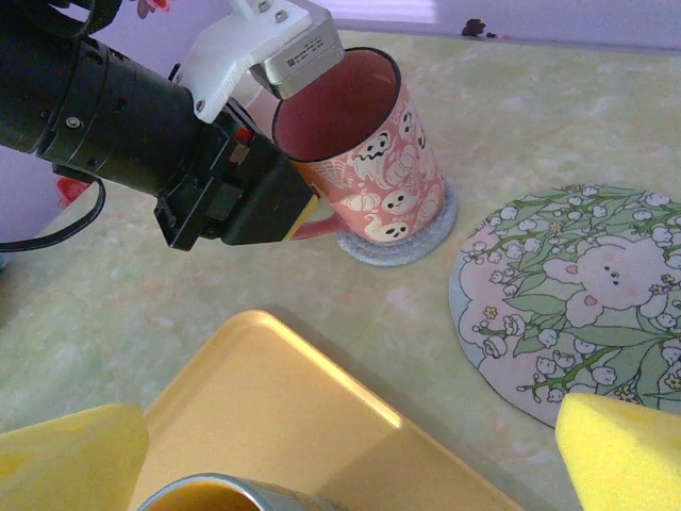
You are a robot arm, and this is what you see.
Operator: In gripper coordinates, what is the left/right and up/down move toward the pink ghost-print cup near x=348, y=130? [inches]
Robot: Right by 0.1 inches, up by 1.1 inches.
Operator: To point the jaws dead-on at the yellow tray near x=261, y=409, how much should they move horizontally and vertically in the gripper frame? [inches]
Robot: Left by 2.4 inches, down by 5.9 inches.
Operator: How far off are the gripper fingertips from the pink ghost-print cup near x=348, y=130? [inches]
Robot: About 9.6 inches.
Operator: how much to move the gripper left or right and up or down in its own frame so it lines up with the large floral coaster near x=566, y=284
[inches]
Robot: Right by 5.7 inches, down by 2.3 inches.
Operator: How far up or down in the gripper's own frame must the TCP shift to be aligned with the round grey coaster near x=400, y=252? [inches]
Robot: Down by 2.4 inches.
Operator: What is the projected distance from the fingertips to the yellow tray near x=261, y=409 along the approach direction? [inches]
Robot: About 6.0 inches.
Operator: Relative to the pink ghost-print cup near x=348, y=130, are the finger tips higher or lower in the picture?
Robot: Lower.
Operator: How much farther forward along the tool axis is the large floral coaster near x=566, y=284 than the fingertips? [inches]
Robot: About 6.7 inches.
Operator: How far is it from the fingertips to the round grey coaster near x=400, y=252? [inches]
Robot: About 9.3 inches.
